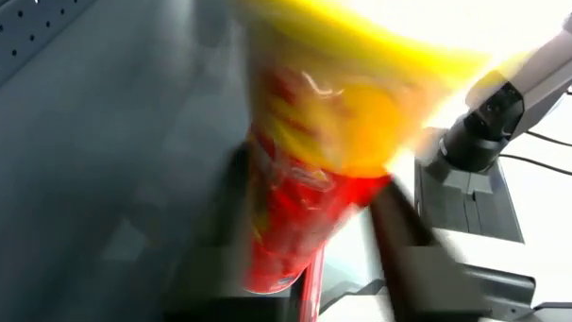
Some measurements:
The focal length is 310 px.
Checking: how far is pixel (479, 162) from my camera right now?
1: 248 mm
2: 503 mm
2
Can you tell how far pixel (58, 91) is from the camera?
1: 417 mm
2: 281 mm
2
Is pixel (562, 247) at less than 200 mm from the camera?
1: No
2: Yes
1
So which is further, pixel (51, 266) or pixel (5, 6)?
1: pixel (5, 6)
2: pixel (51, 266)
1
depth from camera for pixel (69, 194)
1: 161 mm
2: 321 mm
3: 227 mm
3
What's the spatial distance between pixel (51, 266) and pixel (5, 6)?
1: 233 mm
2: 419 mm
1
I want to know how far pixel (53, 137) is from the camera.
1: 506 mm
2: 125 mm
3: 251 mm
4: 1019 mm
3
